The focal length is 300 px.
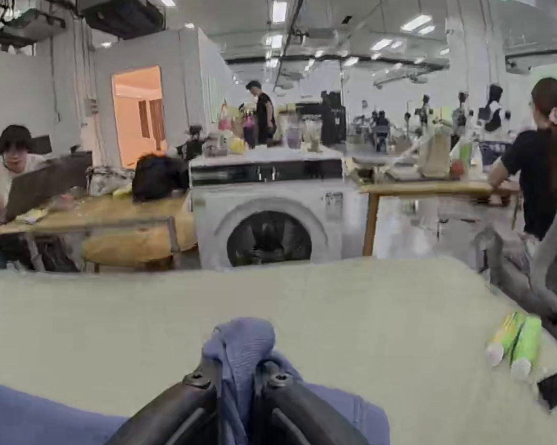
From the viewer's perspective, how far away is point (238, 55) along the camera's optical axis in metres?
6.86

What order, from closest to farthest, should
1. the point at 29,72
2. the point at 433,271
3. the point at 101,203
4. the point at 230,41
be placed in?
1. the point at 433,271
2. the point at 101,203
3. the point at 29,72
4. the point at 230,41

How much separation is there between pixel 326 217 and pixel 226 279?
0.51 meters

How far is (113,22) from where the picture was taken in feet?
12.77

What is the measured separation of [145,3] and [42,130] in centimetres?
305.1

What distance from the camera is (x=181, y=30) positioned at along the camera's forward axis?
4.92 m

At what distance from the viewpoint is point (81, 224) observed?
2.760ft

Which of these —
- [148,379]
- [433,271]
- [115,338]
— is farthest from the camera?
[433,271]

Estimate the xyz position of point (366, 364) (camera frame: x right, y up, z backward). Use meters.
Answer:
(0.166, -0.252, -0.486)

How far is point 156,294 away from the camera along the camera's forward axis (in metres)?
0.73

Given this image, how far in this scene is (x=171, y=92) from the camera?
5281 mm

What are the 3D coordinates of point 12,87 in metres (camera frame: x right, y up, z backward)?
(-4.557, 2.517, -3.407)

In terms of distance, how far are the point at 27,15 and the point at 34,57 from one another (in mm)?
1140

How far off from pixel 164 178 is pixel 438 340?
0.98 meters

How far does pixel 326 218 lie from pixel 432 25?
7.19 m

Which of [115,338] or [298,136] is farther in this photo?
[298,136]

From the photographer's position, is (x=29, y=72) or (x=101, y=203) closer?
(x=101, y=203)

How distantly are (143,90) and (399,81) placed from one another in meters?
6.38

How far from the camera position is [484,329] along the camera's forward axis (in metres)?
0.53

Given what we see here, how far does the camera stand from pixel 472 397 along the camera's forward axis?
0.38 m

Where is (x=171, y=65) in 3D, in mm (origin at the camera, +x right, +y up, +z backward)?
(-2017, 3165, -5098)

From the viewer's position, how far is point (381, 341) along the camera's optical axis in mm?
542

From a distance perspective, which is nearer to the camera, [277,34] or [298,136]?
[298,136]
